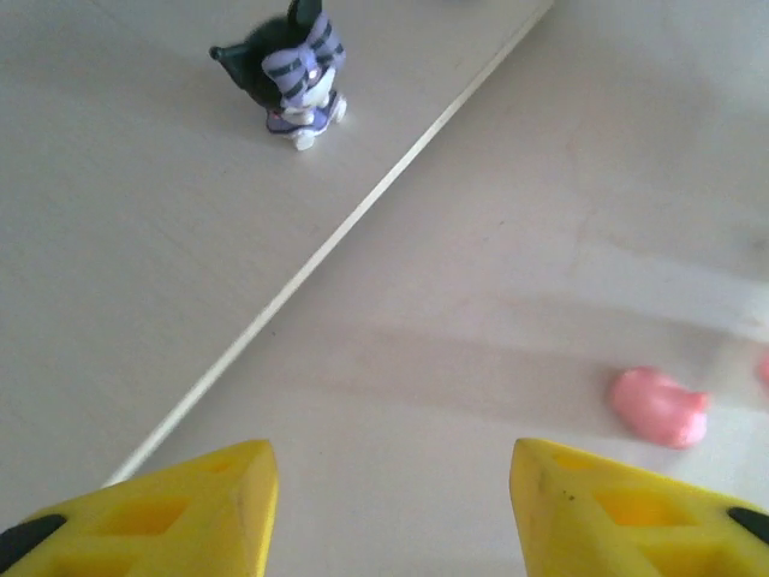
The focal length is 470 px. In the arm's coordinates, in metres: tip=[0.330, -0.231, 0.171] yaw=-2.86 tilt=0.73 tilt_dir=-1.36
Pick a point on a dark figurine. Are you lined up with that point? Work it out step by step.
Dark figurine: pixel (291, 75)
Where the gripper would land if lowered straight down: (376, 439)
Offset right in the picture ≈ -0.031 m
Offset up in the picture ≈ 0.123 m
Picture right, in the arm's axes = (cos(yaw), sin(yaw)) = (cos(-2.86), sin(-2.86)) = (-0.961, -0.278)
Picture up, in the arm's axes = (-sin(yaw), cos(yaw)) = (0.278, -0.961)
Move = offset right × picture right + offset up × picture up = -0.031 × (-0.961, -0.278) + 0.123 × (0.278, -0.961) = (0.064, -0.110) m
Target = tip + move = (0.330, -0.231) + (0.064, -0.110) = (0.394, -0.341) m
Length of the move = √(0.064² + (-0.110)²) = 0.127 m
Lined up (within 0.02 m)? 0.127 ≥ 0.02, so no
